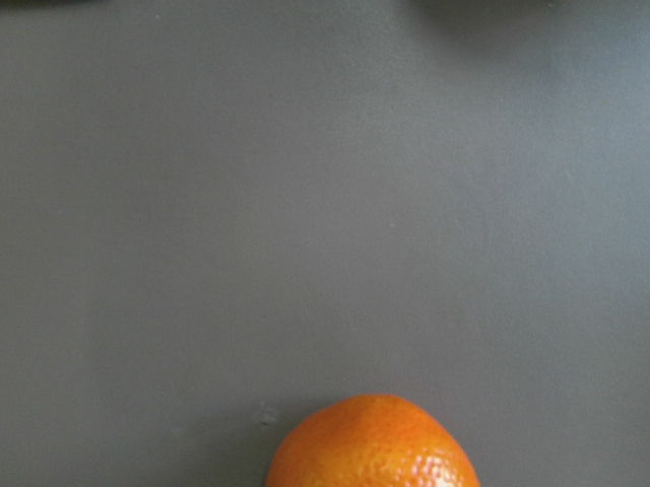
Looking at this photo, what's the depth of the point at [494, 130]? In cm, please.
20 centimeters
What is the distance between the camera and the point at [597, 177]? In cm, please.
20 centimeters
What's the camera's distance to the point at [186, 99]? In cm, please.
19 centimeters
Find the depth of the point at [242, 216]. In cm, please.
19 centimeters
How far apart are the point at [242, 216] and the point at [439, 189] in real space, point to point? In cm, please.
8 centimeters
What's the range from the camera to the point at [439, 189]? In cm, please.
19 centimeters
